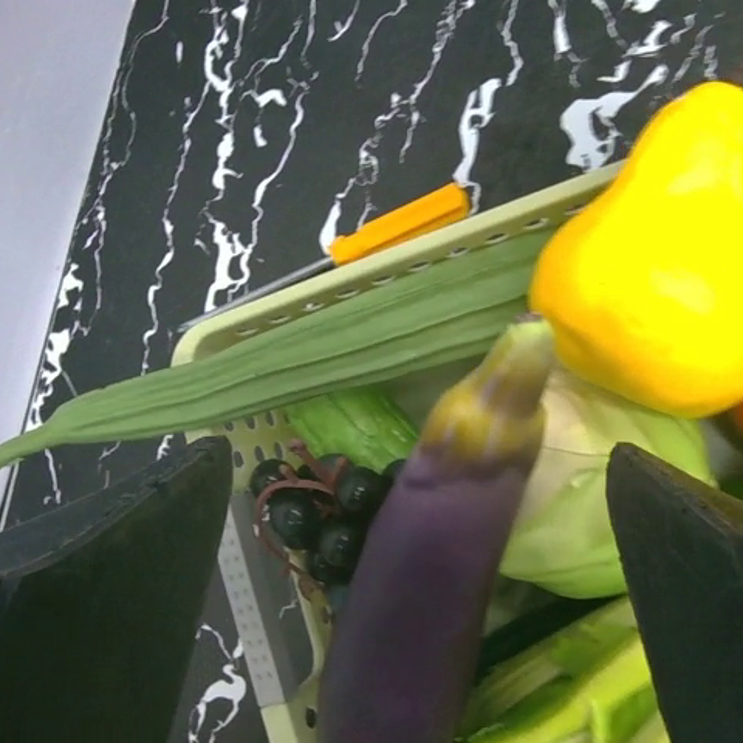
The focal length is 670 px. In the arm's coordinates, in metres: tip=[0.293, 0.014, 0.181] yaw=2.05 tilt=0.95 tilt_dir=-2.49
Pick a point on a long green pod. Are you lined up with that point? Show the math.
Long green pod: at (426, 321)
Where the gripper would land if lowered straight down: (437, 452)
Gap right in the image ≈ -0.017 m
Gap up in the image ≈ 0.041 m
Image right, in the arm's axes = (cos(yaw), sin(yaw)) = (cos(2.05), sin(2.05)) = (-0.461, 0.887)
Image up, in the arm's axes = (-sin(yaw), cos(yaw)) = (-0.887, -0.461)
Move = gap right × image right + gap up × image up = -0.017 × (-0.461, 0.887) + 0.041 × (-0.887, -0.461) = (-0.029, -0.034) m
Goal = tip + move = (0.293, 0.014) + (-0.029, -0.034) = (0.264, -0.020) m
Distance to move = √((-0.029)² + (-0.034)²) = 0.045 m
Lined up (within 0.02 m)? 0.045 ≥ 0.02, so no
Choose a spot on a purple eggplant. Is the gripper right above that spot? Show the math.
Purple eggplant: at (407, 627)
Where the gripper would land if lowered straight down: (437, 452)
Gap right in the image ≈ -0.015 m
Gap up in the image ≈ -0.052 m
Image right, in the arm's axes = (cos(yaw), sin(yaw)) = (cos(2.05), sin(2.05)) = (-0.461, 0.887)
Image up, in the arm's axes = (-sin(yaw), cos(yaw)) = (-0.887, -0.461)
Move = gap right × image right + gap up × image up = -0.015 × (-0.461, 0.887) + (-0.052) × (-0.887, -0.461) = (0.053, 0.011) m
Goal = tip + move = (0.293, 0.014) + (0.053, 0.011) = (0.346, 0.025) m
Distance to move = √(0.053² + 0.011²) = 0.054 m
Lined up (within 0.02 m)? 0.054 ≥ 0.02, so no
